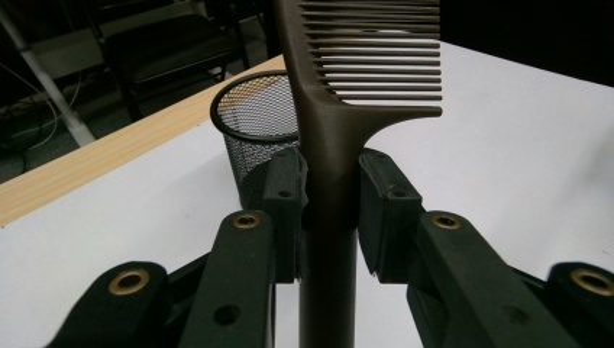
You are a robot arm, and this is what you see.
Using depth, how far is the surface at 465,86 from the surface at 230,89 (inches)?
Approx. 13.0 inches

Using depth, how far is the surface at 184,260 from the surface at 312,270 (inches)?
Approx. 6.9 inches

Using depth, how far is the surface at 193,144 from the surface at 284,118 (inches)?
Approx. 5.1 inches

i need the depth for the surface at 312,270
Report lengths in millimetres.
Approx. 101 millimetres

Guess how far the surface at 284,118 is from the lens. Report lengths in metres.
Approx. 0.269 metres

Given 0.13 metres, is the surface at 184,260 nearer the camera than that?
No

